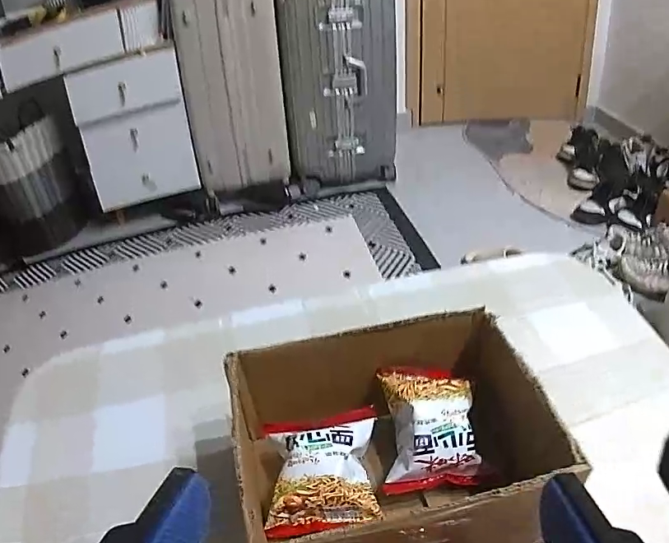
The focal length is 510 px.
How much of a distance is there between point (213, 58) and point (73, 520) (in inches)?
55.41

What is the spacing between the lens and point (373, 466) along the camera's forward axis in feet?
1.22

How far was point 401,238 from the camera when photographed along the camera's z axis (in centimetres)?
152.6

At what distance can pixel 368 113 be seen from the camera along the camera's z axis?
1.67 meters

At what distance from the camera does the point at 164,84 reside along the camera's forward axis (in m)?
1.47

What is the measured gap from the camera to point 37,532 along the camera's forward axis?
0.34 meters

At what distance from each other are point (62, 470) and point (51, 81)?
156.8cm

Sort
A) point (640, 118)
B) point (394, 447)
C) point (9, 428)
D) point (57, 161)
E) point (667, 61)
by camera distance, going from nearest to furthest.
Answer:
1. point (394, 447)
2. point (9, 428)
3. point (57, 161)
4. point (667, 61)
5. point (640, 118)

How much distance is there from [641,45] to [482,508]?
2640 mm

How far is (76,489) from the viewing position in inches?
15.00

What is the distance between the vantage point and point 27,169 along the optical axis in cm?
149.0

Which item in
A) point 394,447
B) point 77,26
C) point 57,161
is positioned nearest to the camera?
point 394,447

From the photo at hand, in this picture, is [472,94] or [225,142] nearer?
[225,142]

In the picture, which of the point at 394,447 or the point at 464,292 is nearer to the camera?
the point at 394,447

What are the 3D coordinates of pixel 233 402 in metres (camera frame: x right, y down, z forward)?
(-0.069, 0.086, 0.327)

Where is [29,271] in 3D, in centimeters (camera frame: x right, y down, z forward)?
(-109.2, -3.5, 158.1)

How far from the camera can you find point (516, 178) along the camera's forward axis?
1889 mm

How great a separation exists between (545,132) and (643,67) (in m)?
0.65

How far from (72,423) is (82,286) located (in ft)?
3.74

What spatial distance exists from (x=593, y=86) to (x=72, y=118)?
100.81 inches

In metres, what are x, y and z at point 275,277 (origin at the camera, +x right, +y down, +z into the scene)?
(-0.162, 0.015, 1.389)

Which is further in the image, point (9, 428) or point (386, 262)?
point (386, 262)

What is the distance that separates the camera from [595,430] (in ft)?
1.27
